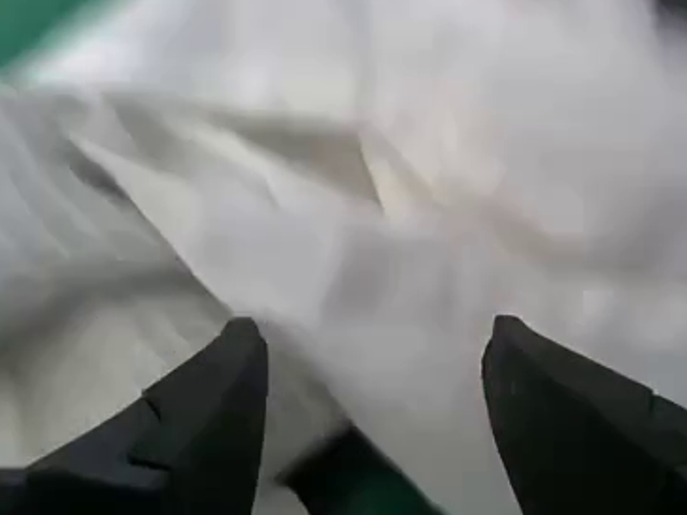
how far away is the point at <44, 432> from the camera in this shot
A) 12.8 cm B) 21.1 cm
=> A)
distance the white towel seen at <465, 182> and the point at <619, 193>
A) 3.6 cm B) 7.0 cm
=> A)
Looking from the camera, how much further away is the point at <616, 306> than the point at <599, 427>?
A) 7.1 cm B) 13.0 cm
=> A)
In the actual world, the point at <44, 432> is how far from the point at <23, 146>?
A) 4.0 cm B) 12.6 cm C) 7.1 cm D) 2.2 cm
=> C)
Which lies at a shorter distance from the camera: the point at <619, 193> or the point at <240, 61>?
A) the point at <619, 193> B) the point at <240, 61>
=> A)
